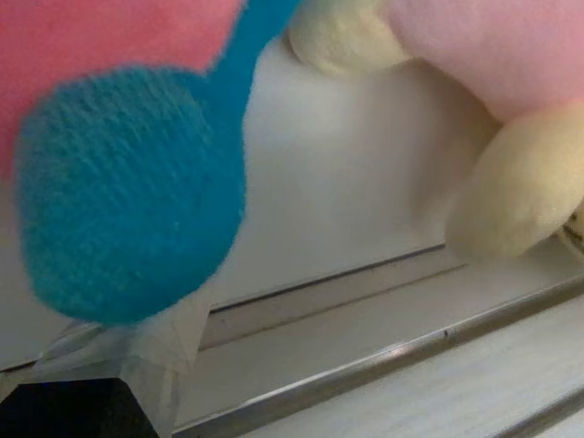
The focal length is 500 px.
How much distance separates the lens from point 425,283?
16.2cm

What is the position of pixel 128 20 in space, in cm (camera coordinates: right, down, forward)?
(-2.4, -3.0, 8.2)

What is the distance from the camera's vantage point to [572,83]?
0.398 feet

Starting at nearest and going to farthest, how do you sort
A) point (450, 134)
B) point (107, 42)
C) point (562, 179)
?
point (107, 42), point (562, 179), point (450, 134)

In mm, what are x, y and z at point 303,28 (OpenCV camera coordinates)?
(3, -50, 135)

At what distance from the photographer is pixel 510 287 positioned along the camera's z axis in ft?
0.561

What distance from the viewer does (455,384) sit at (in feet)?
0.510

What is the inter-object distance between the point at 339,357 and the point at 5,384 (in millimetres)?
84

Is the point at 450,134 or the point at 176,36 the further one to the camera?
the point at 450,134

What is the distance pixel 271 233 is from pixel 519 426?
108 mm

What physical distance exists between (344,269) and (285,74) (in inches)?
2.34

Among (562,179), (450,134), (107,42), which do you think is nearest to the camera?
(107,42)

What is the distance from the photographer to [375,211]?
158 mm

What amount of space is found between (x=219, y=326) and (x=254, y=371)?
1.6 centimetres

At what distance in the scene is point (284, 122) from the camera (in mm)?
146

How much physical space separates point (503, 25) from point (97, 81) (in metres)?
0.091

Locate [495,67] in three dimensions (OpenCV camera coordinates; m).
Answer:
(0.052, -0.039, 0.126)

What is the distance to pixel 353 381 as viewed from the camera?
14.6cm

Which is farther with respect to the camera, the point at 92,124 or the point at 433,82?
the point at 433,82

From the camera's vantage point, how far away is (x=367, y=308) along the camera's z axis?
154 millimetres

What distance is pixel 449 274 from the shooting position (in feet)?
0.543

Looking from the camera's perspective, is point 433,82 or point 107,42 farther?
point 433,82
